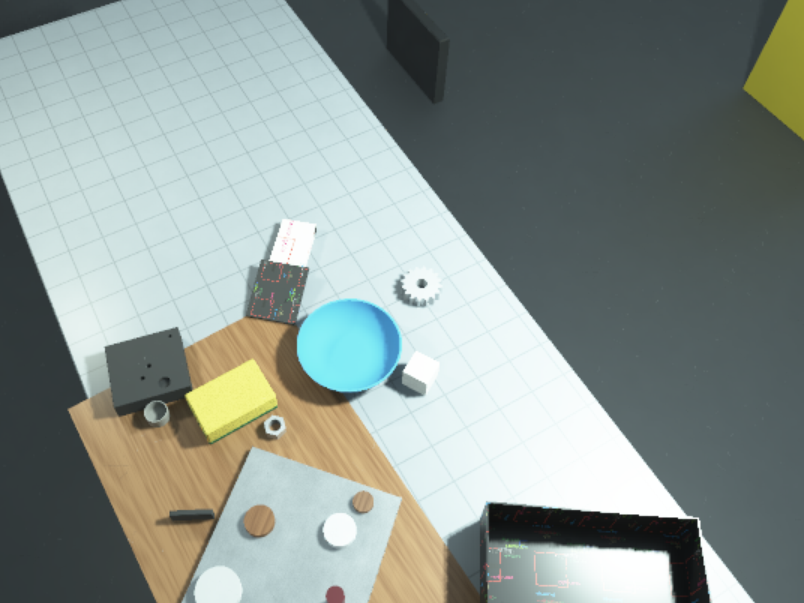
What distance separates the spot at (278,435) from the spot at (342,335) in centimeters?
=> Approx. 17.3 cm.
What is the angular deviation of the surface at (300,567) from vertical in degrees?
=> Approx. 90°.
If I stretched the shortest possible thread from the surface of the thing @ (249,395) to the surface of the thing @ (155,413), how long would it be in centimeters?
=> Approx. 2.6 cm.
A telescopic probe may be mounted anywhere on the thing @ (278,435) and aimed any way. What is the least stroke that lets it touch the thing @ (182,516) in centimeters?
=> Approx. 11.6 cm.
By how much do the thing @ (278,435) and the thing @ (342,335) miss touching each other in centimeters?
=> Approx. 6.3 cm.
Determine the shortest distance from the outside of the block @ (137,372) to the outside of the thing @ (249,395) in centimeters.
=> Approx. 1.0 cm.
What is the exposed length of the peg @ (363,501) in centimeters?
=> Approx. 0.7 cm.
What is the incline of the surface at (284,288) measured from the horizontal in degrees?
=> Approx. 11°.
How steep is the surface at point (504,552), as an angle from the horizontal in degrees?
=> Approx. 0°.
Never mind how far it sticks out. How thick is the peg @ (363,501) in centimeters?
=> Approx. 2.6 cm.
